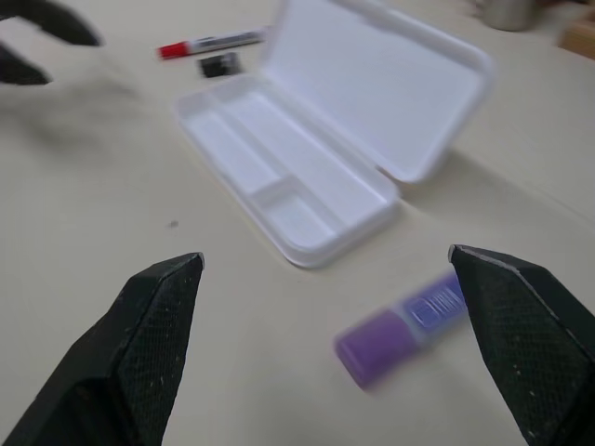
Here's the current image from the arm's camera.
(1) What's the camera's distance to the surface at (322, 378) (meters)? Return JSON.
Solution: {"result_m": 0.179}
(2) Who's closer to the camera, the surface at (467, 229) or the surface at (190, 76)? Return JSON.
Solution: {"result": "surface at (467, 229)"}
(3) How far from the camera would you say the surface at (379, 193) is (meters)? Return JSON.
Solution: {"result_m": 0.248}
